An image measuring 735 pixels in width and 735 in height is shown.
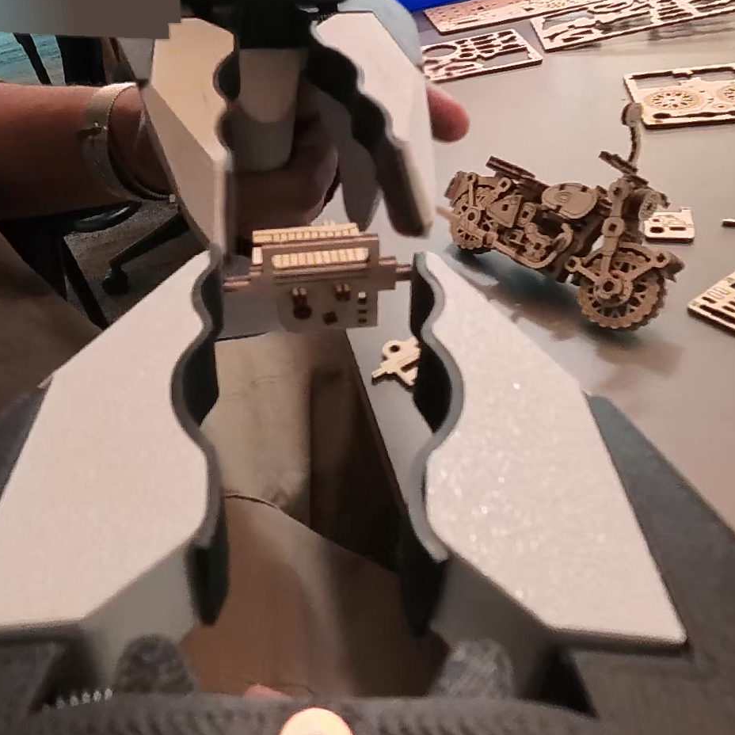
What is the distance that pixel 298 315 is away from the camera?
5.84 inches

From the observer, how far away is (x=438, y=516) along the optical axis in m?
0.077

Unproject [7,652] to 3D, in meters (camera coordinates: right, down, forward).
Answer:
(-0.034, 0.027, 0.061)

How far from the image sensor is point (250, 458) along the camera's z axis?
266 millimetres

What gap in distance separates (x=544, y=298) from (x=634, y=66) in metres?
0.298

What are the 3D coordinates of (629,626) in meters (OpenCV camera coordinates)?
(0.025, 0.025, 0.067)

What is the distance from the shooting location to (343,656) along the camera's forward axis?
0.207m

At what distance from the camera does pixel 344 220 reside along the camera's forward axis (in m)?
0.372

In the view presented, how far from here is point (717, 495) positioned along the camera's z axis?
0.227 meters

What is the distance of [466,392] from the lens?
9.5 centimetres

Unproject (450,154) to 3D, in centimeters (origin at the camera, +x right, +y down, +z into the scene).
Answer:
(5.5, -14.6, 42.8)

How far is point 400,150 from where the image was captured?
0.166m

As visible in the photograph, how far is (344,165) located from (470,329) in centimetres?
13.5

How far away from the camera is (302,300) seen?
0.145 metres
